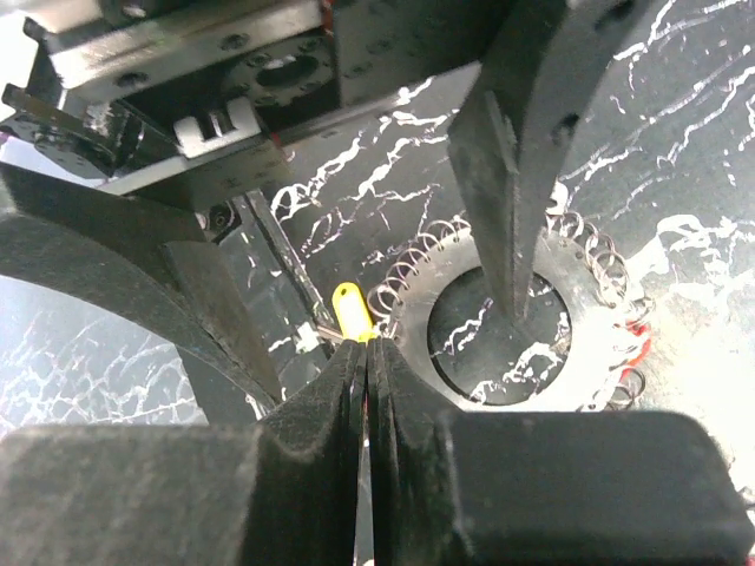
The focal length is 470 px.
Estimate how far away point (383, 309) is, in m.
0.32
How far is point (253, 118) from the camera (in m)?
0.12
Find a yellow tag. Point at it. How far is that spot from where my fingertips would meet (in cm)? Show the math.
Where the fingertips would meet: at (353, 339), depth: about 14.9 cm
Yellow tag: at (349, 305), depth: about 32.3 cm
Ahead = object depth - fingertip depth = 32.3 - 14.9 = 17.4 cm
Right of the fingertips: about -1.2 cm
Down from the fingertips: about -0.4 cm
Straight-line distance = sqrt(ahead^2 + right^2 + down^2) = sqrt(17.4^2 + (-1.2)^2 + (-0.4)^2) = 17.4 cm
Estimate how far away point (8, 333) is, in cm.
50.3
